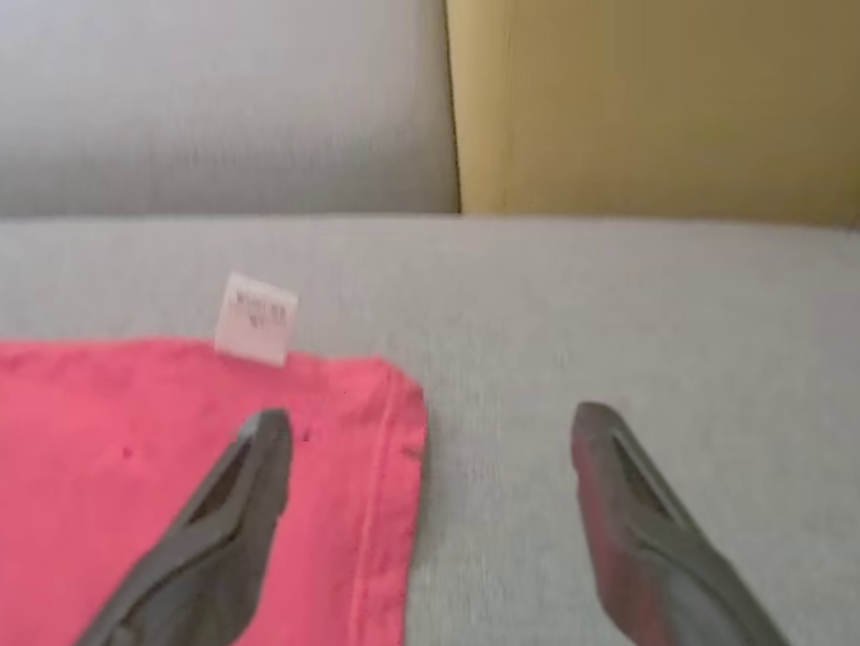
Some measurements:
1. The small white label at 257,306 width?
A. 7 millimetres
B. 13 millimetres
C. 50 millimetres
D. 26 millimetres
D
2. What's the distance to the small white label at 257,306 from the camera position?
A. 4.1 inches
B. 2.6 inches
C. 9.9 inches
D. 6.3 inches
C
